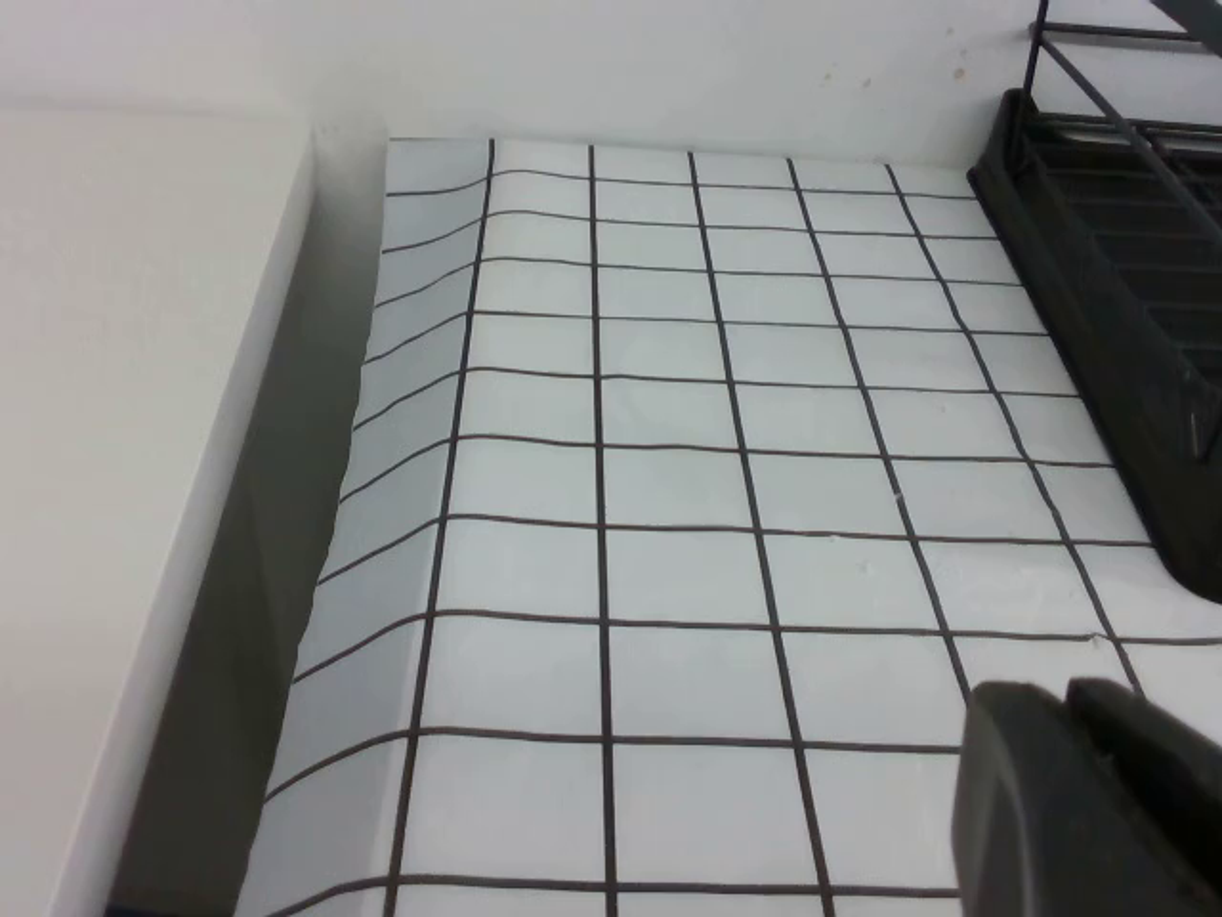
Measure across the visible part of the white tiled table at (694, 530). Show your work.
Real span ≈ 26.2 cm
Edges: (337, 530), (1142, 530)
Apparent span = 1142 - 337 = 805 px
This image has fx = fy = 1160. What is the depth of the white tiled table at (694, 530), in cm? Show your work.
Distance = focal length × real span / apparent span = 1160 × 26.2 / 805 = 37.8 cm
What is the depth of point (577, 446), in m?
0.395
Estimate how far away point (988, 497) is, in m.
0.394
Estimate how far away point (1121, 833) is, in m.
0.085
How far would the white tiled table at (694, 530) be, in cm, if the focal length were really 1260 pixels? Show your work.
Distance = focal length × real span / apparent span = 1260 × 26.2 / 805 = 41.0 cm
